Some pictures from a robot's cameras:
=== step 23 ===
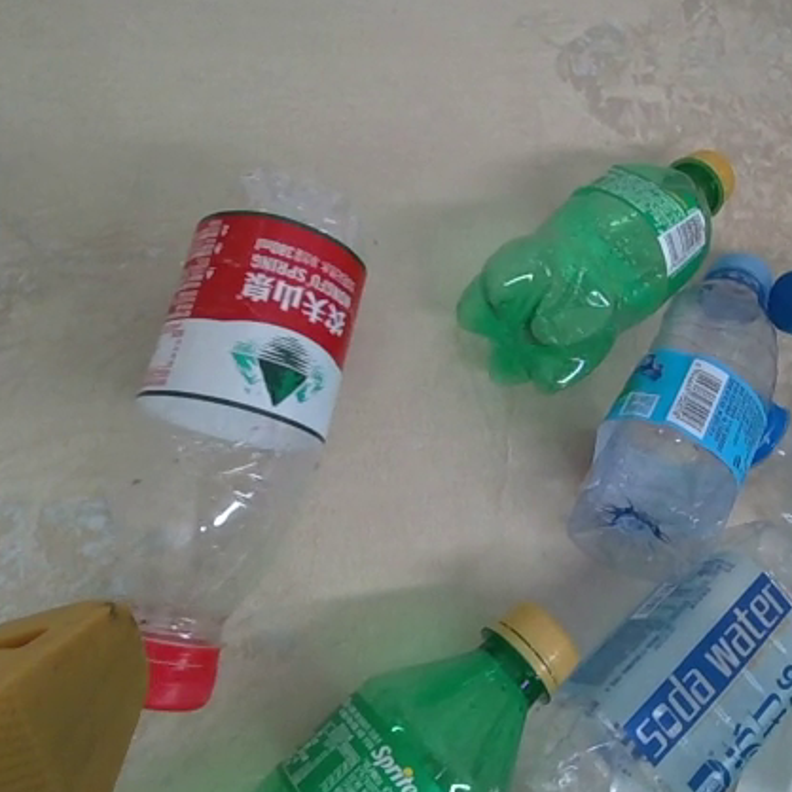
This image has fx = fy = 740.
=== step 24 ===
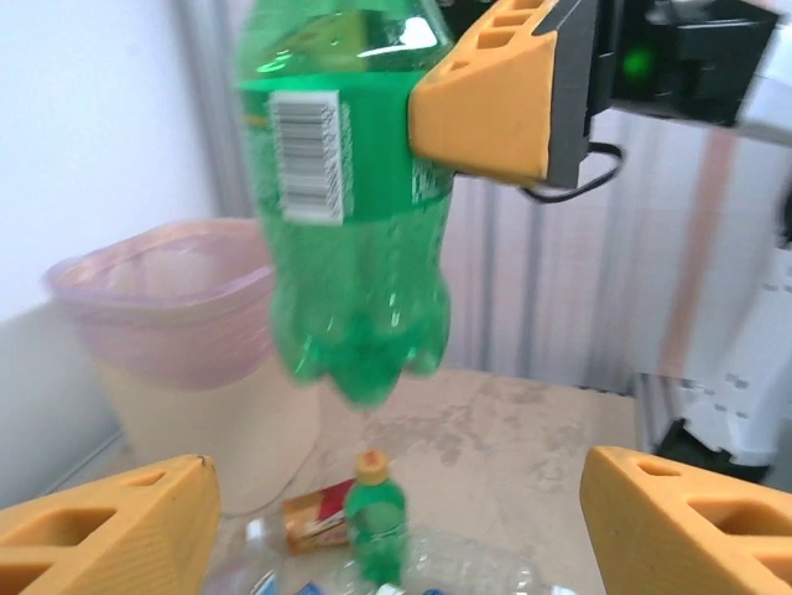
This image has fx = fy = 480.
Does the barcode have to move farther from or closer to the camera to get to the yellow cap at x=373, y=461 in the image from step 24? farther
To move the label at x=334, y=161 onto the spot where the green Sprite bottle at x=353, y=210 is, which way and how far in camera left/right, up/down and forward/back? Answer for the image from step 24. right: 0.4cm; down: 1.0cm; forward: 0.6cm
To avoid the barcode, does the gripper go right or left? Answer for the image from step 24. right
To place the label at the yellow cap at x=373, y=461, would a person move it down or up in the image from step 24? down
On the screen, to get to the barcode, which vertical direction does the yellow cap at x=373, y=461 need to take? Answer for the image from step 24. up
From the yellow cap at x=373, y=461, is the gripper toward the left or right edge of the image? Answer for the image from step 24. right
